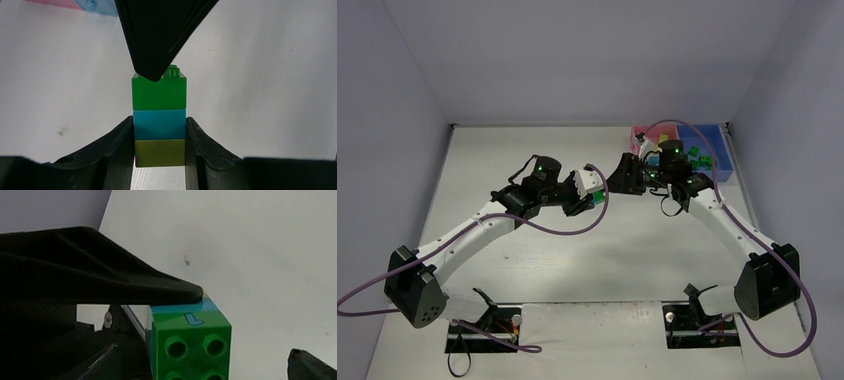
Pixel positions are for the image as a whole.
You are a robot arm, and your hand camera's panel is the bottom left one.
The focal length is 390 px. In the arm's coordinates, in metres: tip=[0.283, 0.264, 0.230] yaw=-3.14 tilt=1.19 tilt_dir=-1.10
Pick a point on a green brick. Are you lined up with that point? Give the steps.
Green brick: at (191, 352)
Where the gripper would land, going straight down: (227, 355)
Error right in the picture ≈ -0.010 m
Error up in the picture ≈ 0.001 m
Picture right, in the arm's axes = (cos(yaw), sin(yaw)) = (cos(-3.14), sin(-3.14)) = (-1.000, -0.002)
Picture up, in the arm's axes = (-sin(yaw), cos(yaw)) = (0.002, -1.000)
Move = error right × picture right + error up × picture up = -0.010 × (-1.000, -0.002) + 0.001 × (0.002, -1.000) = (0.010, -0.001) m
Target = tip + move = (0.283, 0.264) + (0.010, -0.001) = (0.293, 0.263) m
Length of the move = √(0.010² + (-0.001)²) = 0.010 m
Lined up (within 0.02 m)? 0.010 < 0.02, so yes
